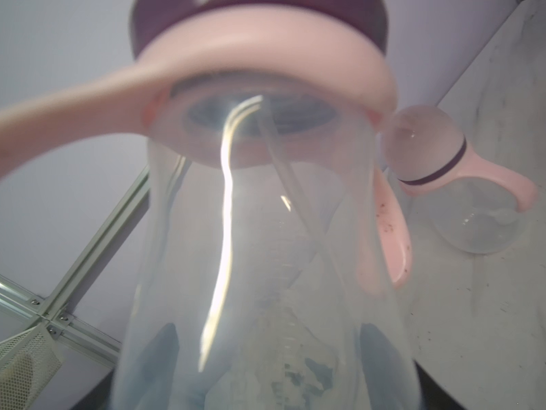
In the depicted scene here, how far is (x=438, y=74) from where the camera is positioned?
0.535 meters

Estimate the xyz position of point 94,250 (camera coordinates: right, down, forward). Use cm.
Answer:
(-36.8, 8.8, 47.3)

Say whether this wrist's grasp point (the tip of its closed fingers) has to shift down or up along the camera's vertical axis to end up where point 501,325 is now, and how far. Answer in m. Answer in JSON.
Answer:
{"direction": "down", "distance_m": 0.058}

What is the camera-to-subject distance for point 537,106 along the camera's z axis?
326mm

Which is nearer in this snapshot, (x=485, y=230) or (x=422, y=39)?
(x=485, y=230)

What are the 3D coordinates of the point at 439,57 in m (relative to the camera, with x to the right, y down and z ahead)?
(0.382, -0.316, 0.527)

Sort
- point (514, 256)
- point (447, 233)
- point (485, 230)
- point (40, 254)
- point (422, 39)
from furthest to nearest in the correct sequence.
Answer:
point (422, 39) > point (40, 254) > point (447, 233) > point (485, 230) > point (514, 256)

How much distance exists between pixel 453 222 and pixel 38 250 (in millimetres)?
748

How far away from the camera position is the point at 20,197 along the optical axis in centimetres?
44.0

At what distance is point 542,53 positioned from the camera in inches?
14.69

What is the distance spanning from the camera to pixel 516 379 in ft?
0.647

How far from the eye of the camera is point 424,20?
0.505 m

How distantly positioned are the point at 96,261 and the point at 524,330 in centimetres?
65.6

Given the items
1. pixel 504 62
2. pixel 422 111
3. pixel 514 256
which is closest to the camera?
pixel 422 111

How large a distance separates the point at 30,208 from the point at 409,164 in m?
0.651

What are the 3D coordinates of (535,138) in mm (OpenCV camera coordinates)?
(342, -80, 301)

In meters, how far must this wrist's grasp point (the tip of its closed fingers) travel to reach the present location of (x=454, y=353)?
0.253

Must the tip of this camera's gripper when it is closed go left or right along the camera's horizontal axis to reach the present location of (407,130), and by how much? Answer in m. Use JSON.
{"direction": "right", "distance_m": 0.126}

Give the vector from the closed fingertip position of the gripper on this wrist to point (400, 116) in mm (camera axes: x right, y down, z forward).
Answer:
(123, -128, 124)

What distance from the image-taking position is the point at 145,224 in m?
0.495

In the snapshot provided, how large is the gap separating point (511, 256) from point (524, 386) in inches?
4.53

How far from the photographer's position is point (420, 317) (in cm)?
28.4

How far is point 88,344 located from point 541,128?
0.868 m

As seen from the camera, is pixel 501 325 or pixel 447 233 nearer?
pixel 501 325

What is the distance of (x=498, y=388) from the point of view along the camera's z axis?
202 mm

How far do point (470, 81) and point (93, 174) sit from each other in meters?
0.776

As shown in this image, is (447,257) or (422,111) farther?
(447,257)
